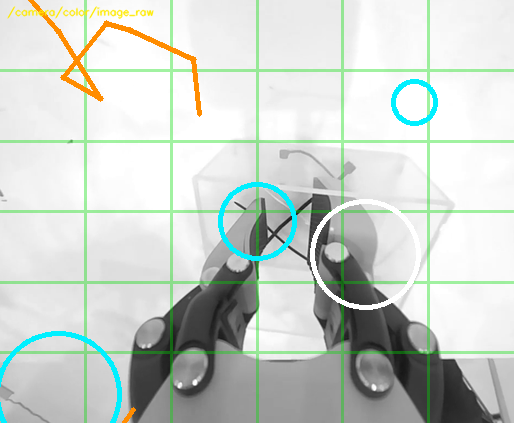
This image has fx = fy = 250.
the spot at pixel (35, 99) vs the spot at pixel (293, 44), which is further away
the spot at pixel (35, 99)

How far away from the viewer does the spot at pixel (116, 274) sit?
approximately 0.214 m

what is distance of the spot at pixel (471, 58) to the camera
approximately 0.085 m

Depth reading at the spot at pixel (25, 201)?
approximately 0.183 m

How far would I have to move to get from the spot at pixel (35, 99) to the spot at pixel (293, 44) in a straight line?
approximately 0.135 m

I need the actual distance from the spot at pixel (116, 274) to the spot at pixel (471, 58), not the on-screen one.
approximately 0.261 m

